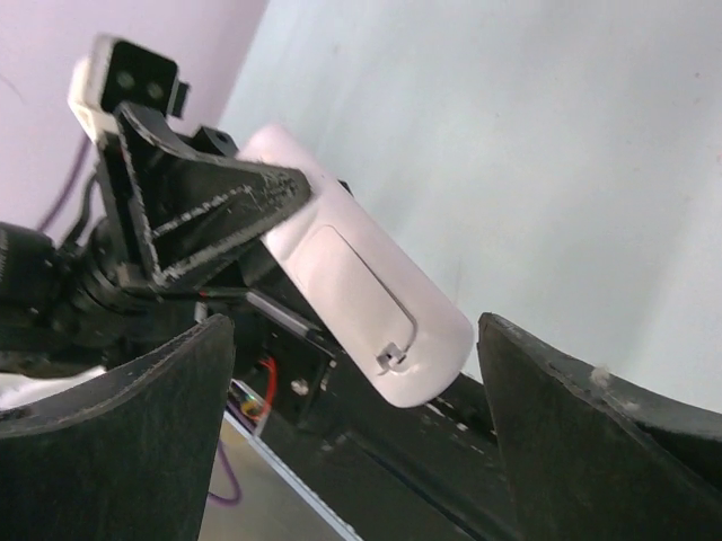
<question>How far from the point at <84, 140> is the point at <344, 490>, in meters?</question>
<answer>0.515 m.</answer>
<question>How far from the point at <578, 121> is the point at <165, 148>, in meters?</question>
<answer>0.274 m.</answer>
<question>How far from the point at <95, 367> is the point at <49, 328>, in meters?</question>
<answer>0.062 m.</answer>
